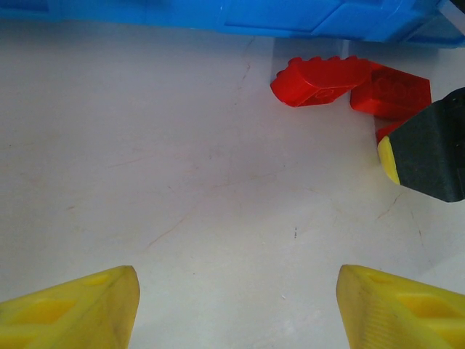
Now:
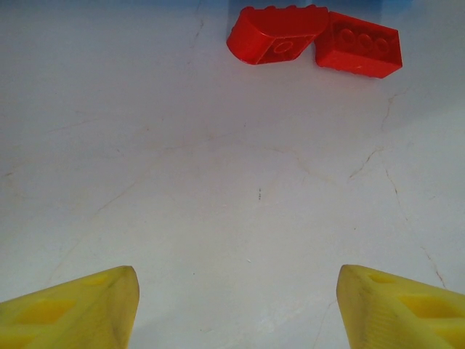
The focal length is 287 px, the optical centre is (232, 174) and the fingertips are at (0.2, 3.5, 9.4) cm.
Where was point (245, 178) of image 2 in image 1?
[282, 217]
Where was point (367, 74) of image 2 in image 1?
[399, 120]
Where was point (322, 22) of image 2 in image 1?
[362, 74]
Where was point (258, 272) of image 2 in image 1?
[291, 307]
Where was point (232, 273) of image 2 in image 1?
[267, 307]
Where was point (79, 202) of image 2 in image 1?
[133, 236]
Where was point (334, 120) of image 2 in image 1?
[366, 162]
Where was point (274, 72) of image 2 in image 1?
[312, 114]
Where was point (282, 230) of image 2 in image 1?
[314, 267]
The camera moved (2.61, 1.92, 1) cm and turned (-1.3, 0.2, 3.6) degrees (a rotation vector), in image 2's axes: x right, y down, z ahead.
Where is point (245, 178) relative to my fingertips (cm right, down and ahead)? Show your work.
In image 1: (282, 217)
Lens distortion: small
Without the rotation = (282, 217) rotated by (1.3, -0.2, -3.6) degrees = (283, 207)
Shift in x = 283 - 245 = 38 px
Pixels from centre = 283 - 232 = 51 px
Depth = (focal length * move right - pixels from centre * move ahead) / shift = (287 * 2.61 - 51 * 1) / 38 = (749.07 - 51) / 38 = 698.07 / 38 = 18.4 cm
Right of the camera = (x - centre x) * depth / focal length = (245 - 232) * 18.4 / 287 = 0.8 cm
Down from the camera = (y - centre y) * depth / focal length = (178 - 174) * 18.4 / 287 = 0.3 cm
Offset = (right, down, depth) - fingertips = (0.8, 0.3, 18.4) - (0.2, 3.5, 9.4) = (0.6, -3.2, 9.0) cm
Between the fingers? no
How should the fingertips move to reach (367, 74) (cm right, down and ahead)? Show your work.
In image 1: (399, 120)
Lens distortion: small
Without the rotation = (399, 120) rotated by (1.3, -0.2, -3.6) degrees = (395, 103)
Shift in y = 103 - 74 = 29 px
Pixels from centre = 103 - 174 = -71 px
Depth = (focal length * move down - pixels from centre * move ahead) / shift = (287 * 1.92 - (-71) * 1) / 29 = (551.04 - (-71)) / 29 = 622.04 / 29 = 21.4 cm
Right of the camera = (x - centre x) * depth / focal length = (367 - 232) * 21.4 / 287 = 10.1 cm
Down from the camera = (y - centre y) * depth / focal length = (74 - 174) * 21.4 / 287 = -7.5 cm
Offset = (right, down, depth) - fingertips = (10.1, -7.5, 21.4) - (0.2, 3.5, 9.4) = (9.9, -11.0, 12.0) cm
Between the fingers? no
